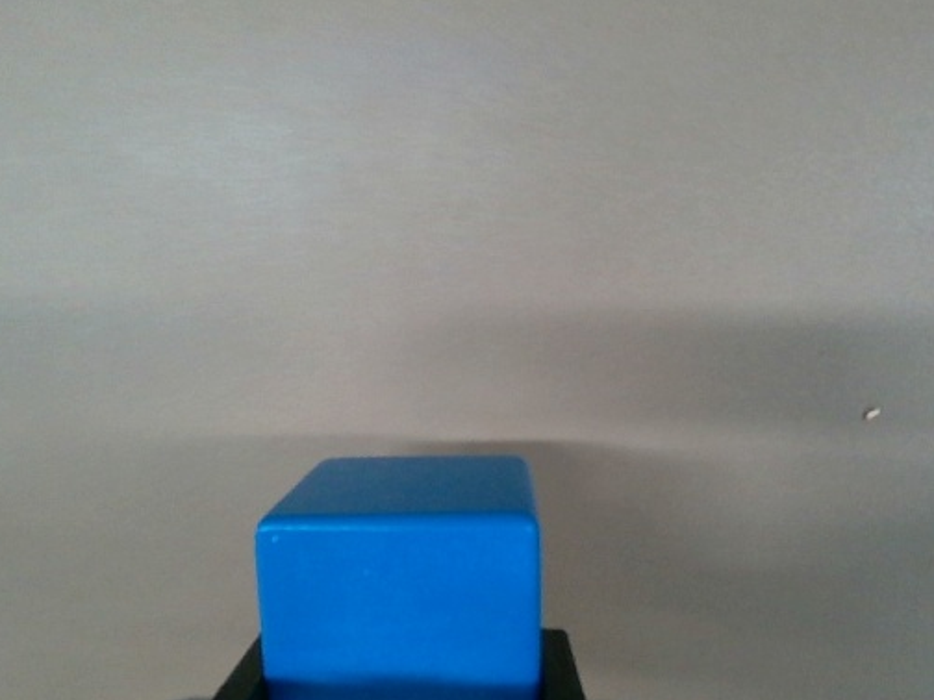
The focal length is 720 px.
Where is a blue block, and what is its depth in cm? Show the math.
Position in the image: (397, 565)
Edges: (262, 612), (540, 612)
Span in the image = 540 - 262 = 278 px
Real span: about 5.1 cm
Distance from the camera = focal length * real span / span in the image = 720 * 5.1 / 278 = 13.2 cm
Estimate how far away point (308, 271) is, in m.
0.21
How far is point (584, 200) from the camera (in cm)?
20.3
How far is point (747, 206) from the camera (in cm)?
19.9
